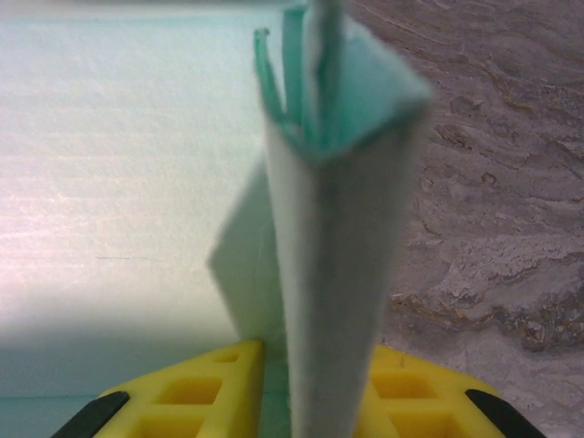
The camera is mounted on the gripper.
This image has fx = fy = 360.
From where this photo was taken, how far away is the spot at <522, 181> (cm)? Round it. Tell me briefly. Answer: About 33 centimeters from the camera.
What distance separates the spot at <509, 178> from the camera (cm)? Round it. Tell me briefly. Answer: 33 centimeters from the camera.
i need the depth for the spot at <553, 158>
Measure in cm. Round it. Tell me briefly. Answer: Its depth is about 34 centimeters.
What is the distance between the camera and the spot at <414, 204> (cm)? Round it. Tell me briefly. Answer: The spot at <414, 204> sits about 31 centimeters away.
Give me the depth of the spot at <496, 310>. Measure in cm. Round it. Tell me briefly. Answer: About 29 centimeters from the camera.
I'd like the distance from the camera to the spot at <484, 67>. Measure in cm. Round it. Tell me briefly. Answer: Its depth is about 37 centimeters.
